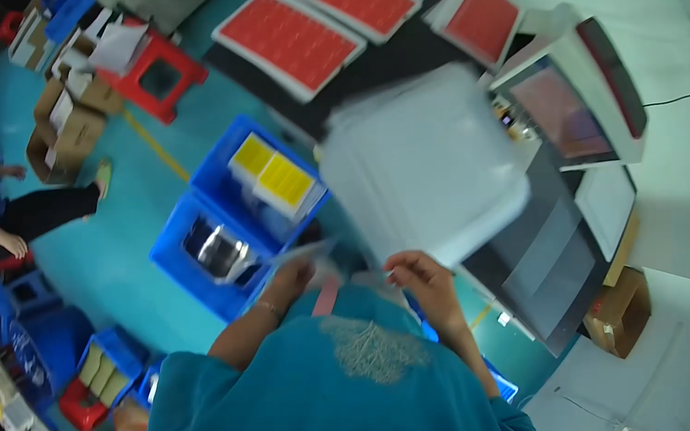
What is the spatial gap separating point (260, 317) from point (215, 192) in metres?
0.897

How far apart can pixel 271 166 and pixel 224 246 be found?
44.1cm

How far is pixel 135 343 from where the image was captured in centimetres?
126.1

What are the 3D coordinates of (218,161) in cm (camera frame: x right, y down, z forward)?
(-53.7, -23.4, 111.2)

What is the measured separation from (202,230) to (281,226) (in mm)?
391

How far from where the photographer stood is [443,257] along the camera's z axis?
48.7 cm

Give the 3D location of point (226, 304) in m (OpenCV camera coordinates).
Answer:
(-0.539, 0.408, 1.174)

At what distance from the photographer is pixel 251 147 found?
1.148 m

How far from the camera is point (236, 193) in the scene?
1.291 metres

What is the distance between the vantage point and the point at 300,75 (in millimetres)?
512

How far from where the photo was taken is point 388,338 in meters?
0.323

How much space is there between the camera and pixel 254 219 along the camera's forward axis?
51.46 inches

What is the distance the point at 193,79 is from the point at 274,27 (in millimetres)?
998

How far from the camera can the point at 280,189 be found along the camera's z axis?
3.624 feet

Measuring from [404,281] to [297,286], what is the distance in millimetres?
296

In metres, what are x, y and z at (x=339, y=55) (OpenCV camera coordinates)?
(-0.008, -0.325, 0.513)

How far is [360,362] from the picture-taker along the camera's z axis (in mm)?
274
